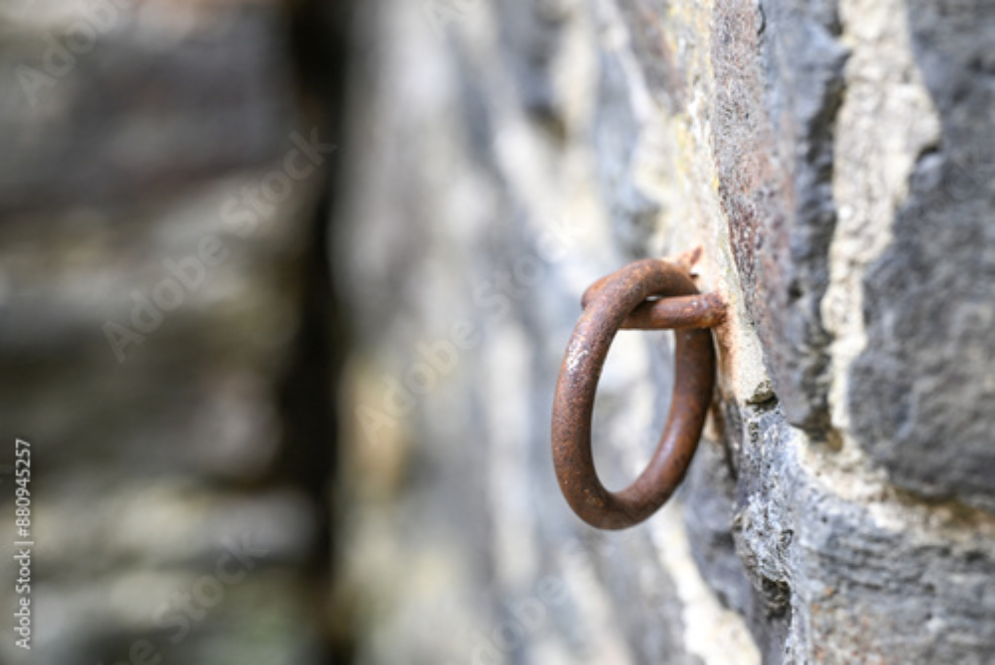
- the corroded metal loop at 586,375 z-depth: 14 inches
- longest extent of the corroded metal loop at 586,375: 3 inches
